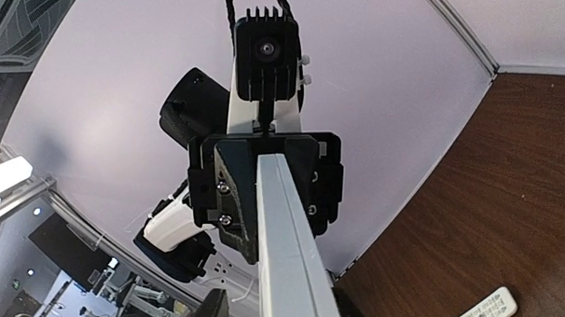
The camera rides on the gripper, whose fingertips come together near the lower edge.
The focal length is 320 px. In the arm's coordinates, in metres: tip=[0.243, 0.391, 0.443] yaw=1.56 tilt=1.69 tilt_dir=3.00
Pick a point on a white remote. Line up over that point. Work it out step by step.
White remote: pixel (500, 306)
Spot straight below the gripper: below the picture
Offset right in the picture ≈ 0.026 m
Offset up in the picture ≈ 0.180 m
Picture right, in the arm's axes = (cos(yaw), sin(yaw)) = (cos(1.56), sin(1.56)) = (0.011, 1.000)
Picture up, in the arm's axes = (-sin(yaw), cos(yaw)) = (-1.000, 0.011)
Move = offset right × picture right + offset up × picture up = 0.026 × (0.011, 1.000) + 0.180 × (-1.000, 0.011) = (-0.180, 0.028) m
Goal = tip + move = (0.243, 0.391) + (-0.180, 0.028) = (0.063, 0.419) m
Length of the move = √((-0.180)² + 0.028²) = 0.182 m
Lined up to begin with (within 0.02 m)? 0.182 ≥ 0.02, so no
